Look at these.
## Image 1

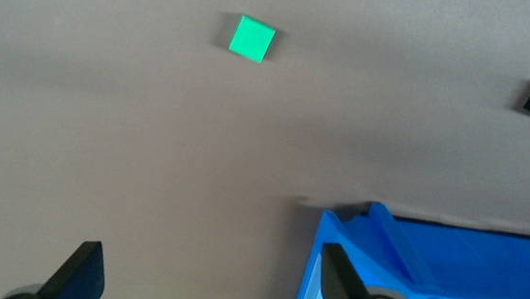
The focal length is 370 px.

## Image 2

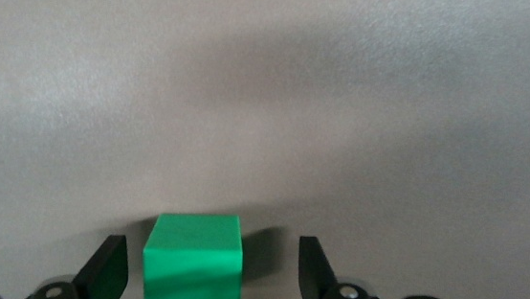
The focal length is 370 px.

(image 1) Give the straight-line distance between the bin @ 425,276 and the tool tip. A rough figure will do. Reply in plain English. It measures 29 centimetres.
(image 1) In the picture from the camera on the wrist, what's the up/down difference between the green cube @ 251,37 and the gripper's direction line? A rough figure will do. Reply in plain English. 13 centimetres up in the tool frame.
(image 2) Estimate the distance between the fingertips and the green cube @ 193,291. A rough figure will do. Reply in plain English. About 3 centimetres straight-line.
